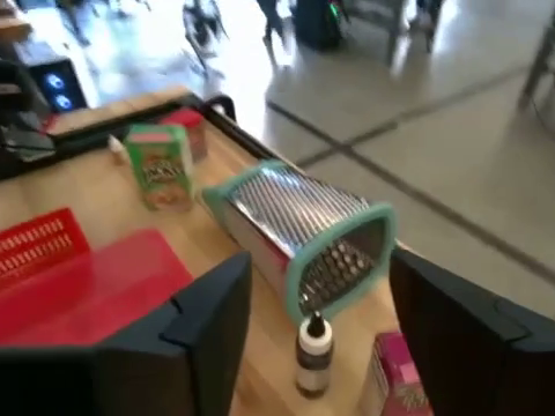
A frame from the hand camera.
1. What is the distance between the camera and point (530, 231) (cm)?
175.9 cm.
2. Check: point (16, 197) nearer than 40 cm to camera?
No.
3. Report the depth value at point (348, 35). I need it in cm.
361.2 cm.
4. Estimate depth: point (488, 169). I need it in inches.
84.0 in.
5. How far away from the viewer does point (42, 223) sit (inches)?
19.2 in.
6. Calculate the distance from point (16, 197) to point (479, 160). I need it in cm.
229.9 cm.
